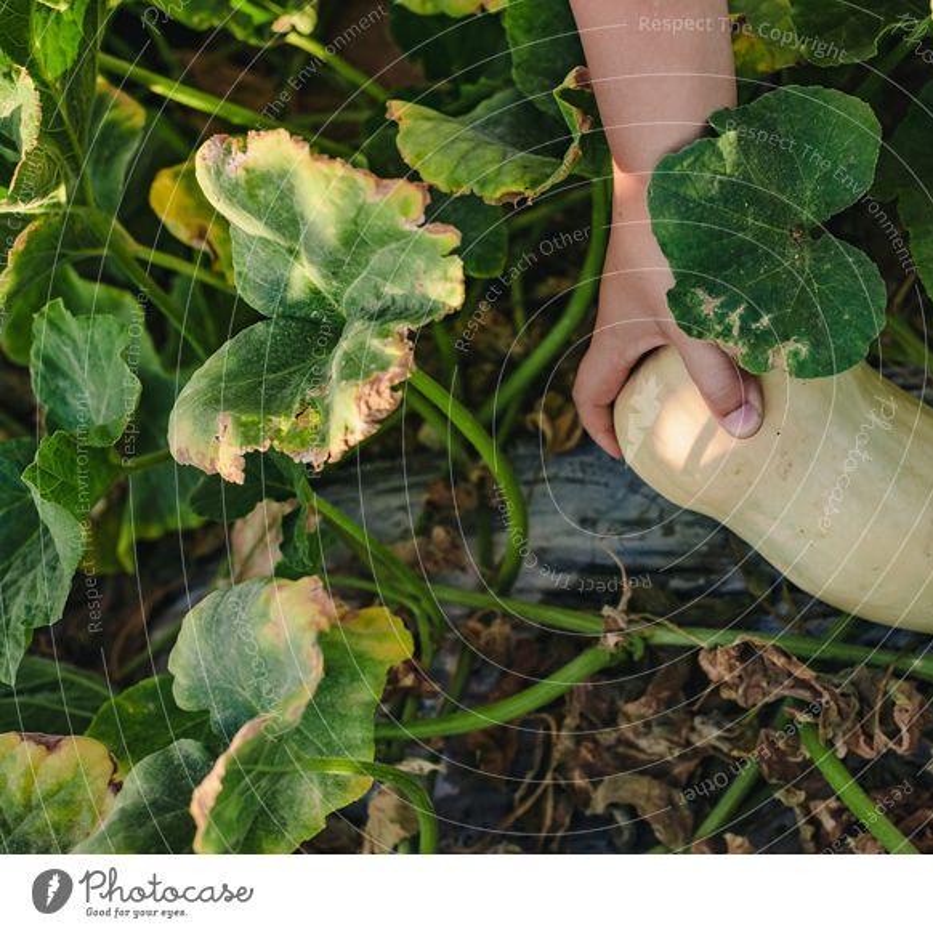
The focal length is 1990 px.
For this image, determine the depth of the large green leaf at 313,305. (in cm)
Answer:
89.3 centimetres
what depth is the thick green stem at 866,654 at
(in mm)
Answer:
973 millimetres
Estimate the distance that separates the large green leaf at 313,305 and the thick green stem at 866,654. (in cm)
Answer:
31.6 centimetres
